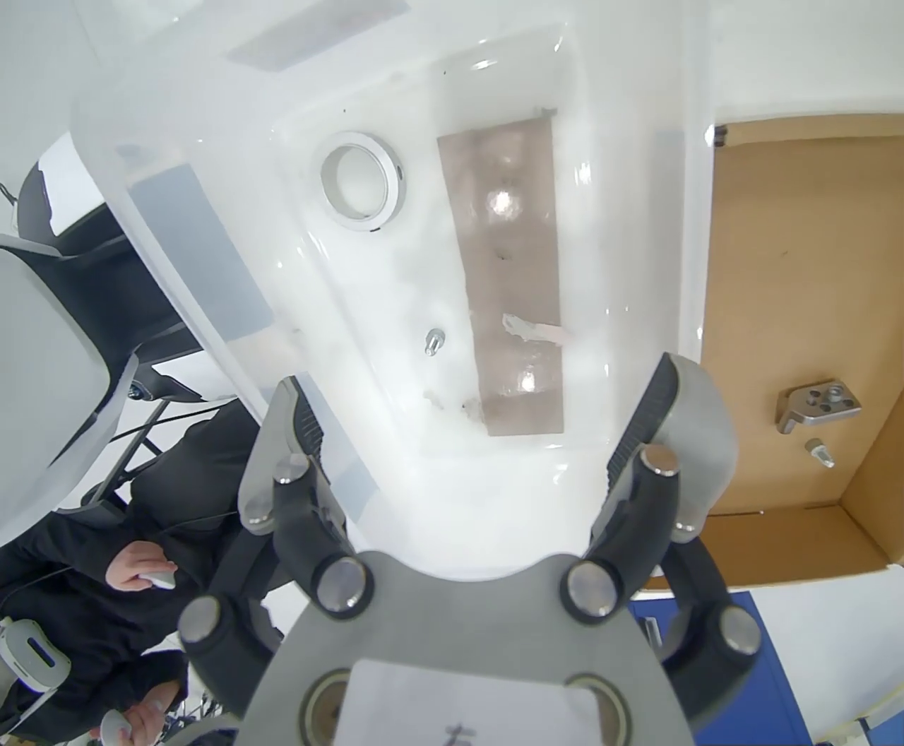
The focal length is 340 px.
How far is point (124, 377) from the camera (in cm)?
43.1
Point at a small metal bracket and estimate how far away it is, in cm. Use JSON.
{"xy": [821, 403], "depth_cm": 21.8}
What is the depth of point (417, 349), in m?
0.24
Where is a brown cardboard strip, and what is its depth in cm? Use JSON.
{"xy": [497, 172], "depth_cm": 18.0}
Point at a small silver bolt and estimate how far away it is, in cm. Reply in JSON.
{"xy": [814, 446], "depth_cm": 25.0}
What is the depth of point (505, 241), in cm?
19.9
